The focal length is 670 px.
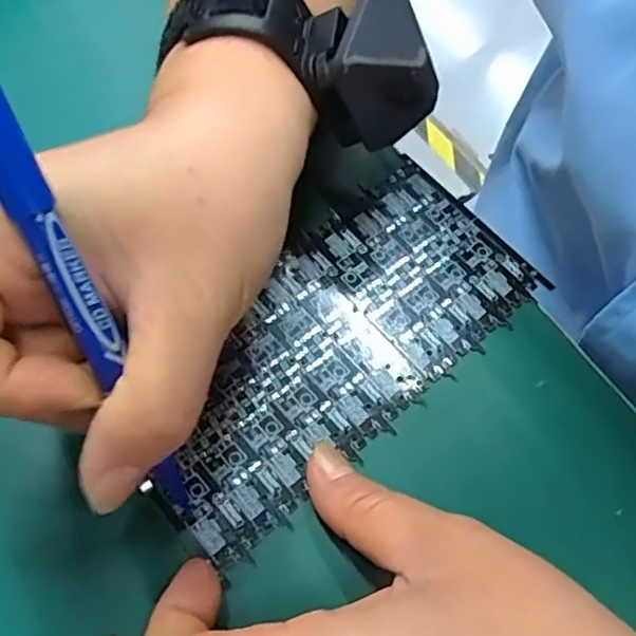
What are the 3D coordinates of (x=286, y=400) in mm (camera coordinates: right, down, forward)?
(-11, 29, 230)

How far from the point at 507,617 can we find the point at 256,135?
0.140 meters

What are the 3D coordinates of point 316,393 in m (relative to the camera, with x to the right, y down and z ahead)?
(-0.001, 0.026, 0.232)

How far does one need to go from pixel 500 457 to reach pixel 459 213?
0.327 ft

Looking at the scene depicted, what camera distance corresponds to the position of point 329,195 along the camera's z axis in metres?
0.266

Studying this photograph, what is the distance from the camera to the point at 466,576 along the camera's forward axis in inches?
6.45

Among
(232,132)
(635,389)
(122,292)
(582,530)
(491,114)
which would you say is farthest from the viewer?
(491,114)

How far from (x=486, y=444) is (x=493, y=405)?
0.049ft

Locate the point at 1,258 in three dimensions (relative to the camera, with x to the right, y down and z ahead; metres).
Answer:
(-0.073, -0.014, 0.153)

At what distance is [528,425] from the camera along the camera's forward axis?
23.5cm

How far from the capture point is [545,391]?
24.0cm

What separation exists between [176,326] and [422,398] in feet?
0.348

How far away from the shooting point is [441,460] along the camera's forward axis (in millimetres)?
228

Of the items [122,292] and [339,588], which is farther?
[339,588]

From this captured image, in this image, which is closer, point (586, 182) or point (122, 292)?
point (122, 292)

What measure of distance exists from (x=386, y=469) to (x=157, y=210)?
0.381 feet

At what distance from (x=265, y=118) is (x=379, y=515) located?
0.395 feet

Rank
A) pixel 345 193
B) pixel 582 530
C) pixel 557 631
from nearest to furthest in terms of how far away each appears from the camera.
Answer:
pixel 557 631 → pixel 582 530 → pixel 345 193

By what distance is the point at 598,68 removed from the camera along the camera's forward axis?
20.3cm

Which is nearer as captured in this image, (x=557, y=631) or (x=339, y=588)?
(x=557, y=631)

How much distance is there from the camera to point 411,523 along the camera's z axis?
0.607 feet

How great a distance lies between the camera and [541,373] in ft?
0.798

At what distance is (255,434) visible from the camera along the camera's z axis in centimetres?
22.3
